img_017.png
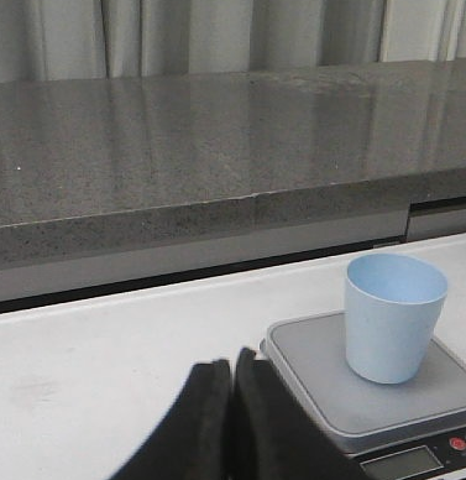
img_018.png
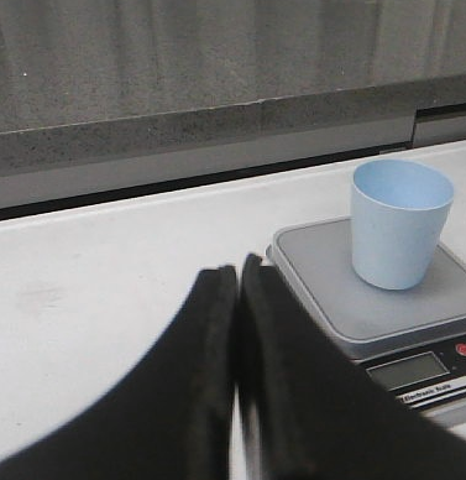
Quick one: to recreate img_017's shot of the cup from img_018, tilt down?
No.
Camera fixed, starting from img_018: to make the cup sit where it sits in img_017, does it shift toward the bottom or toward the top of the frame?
Toward the bottom.
